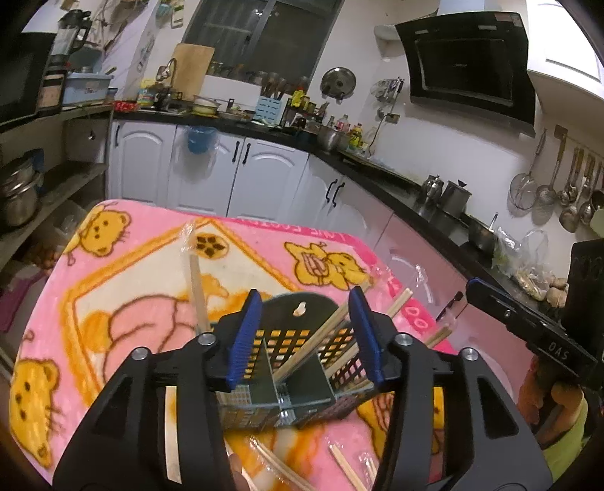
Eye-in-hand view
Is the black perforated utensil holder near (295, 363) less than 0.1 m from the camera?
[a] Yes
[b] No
b
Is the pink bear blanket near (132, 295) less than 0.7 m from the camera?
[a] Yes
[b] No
a
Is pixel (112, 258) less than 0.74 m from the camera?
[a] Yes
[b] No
a
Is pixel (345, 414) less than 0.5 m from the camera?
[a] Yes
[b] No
a
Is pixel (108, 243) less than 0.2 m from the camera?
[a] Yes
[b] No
b
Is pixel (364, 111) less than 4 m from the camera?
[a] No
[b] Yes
b
